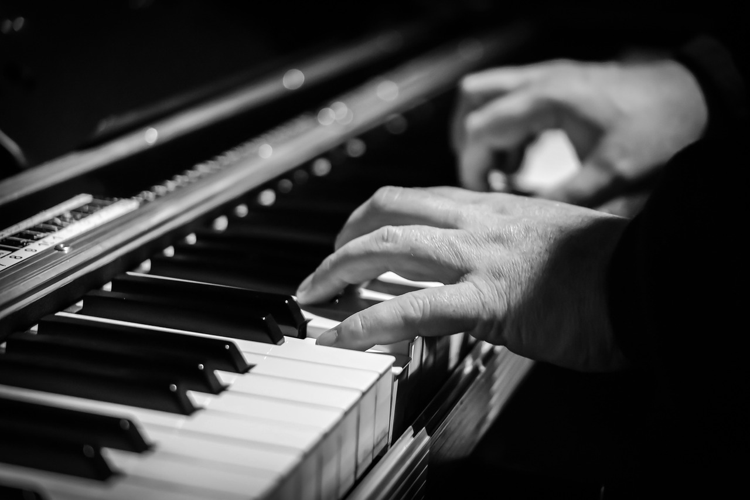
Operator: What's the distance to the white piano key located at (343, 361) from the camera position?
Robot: That's 0.429 m.
